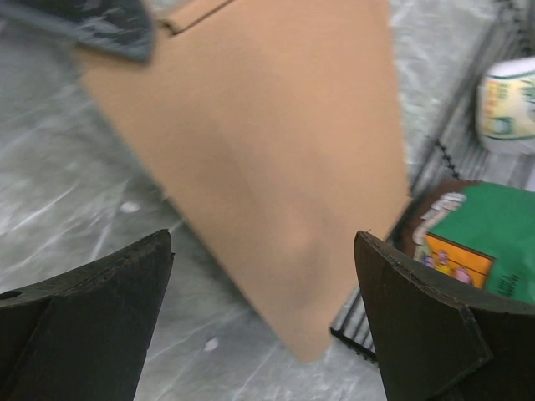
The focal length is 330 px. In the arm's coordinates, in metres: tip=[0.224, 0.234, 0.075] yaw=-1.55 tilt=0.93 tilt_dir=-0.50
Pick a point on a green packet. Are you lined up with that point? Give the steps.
Green packet: at (471, 230)
Spot straight below the gripper: (259, 238)
Offset right in the image ≈ 0.192 m
Offset up in the image ≈ -0.017 m (measured in the arm's xy plane; from this camera angle, the point appears above the landing spot)
Image right, in the arm's axes = (cos(yaw), sin(yaw)) = (cos(-1.55), sin(-1.55)) = (0.021, -1.000)
Image up, in the arm's axes = (-sin(yaw), cos(yaw)) = (1.000, 0.021)
Move = offset right × image right + offset up × image up = 0.192 × (0.021, -1.000) + (-0.017) × (1.000, 0.021) = (-0.013, -0.192) m
Goal = tip + move = (0.224, 0.234) + (-0.013, -0.192) = (0.211, 0.042) m
Length of the move = √((-0.013)² + (-0.192)²) = 0.192 m
Lined up (within 0.02 m)? 0.192 ≥ 0.02, so no
